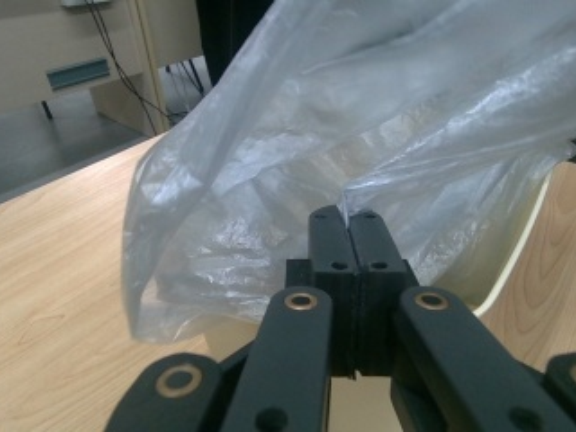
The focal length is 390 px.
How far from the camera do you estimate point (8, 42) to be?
3.930 ft

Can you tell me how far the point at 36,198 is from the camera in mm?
411

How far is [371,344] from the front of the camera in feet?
0.27

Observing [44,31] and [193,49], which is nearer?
[44,31]

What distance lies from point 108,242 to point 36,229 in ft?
0.25

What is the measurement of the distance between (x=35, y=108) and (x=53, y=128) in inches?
11.77

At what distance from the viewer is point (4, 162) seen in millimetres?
1617

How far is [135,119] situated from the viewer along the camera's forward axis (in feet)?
5.79

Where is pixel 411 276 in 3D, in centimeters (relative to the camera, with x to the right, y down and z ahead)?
(2.7, 1.3, 8.3)

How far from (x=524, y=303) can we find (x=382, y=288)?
0.900 ft

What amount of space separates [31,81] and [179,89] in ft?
2.91

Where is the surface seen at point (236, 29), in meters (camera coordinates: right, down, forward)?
(-0.175, -0.640, 1.345)

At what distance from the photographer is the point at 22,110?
6.587 ft

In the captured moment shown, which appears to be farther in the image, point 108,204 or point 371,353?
point 108,204

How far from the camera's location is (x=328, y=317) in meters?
0.07

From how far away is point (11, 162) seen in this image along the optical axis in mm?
1618

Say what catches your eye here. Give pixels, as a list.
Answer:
- film (387,116)
